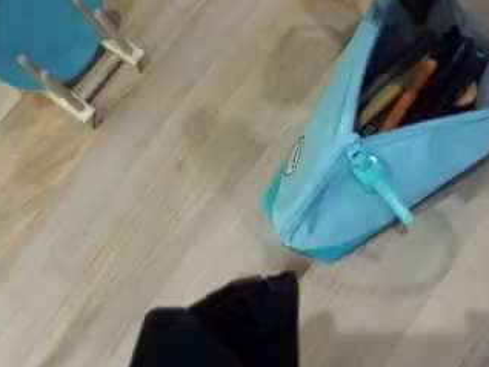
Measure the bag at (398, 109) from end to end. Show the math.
Physical span ≈ 22.2 cm
Edges: (274, 229), (481, 30)
Span in pixels = √((481 − 274)² + (229 − 30)²) = 287 px
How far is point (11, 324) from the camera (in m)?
0.472
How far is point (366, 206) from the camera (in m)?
0.409
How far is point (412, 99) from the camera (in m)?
0.432
